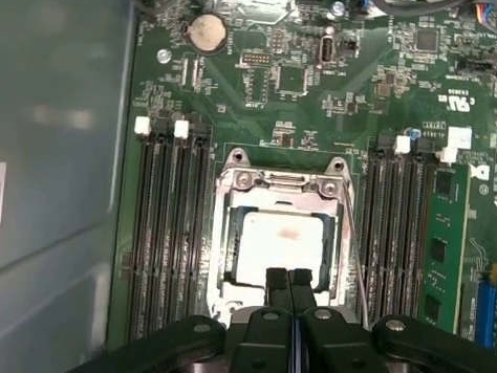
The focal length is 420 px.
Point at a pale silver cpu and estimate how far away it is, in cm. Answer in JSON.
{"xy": [279, 249], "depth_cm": 22.0}
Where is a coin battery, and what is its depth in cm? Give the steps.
Location: (207, 31)
Edges: (194, 45), (221, 19)
Apparent span = √((221 − 194)² + (45 − 19)²) = 37 px
Real span ≈ 2.1 cm
Depth = focal length × real span / apparent span = 420 × 2.1 / 37 = 23.8 cm
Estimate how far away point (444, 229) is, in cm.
20.9
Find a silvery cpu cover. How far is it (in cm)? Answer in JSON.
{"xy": [285, 181], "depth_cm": 22.4}
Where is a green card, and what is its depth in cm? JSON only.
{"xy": [447, 247], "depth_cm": 20.5}
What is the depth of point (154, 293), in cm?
22.6
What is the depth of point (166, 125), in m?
0.213
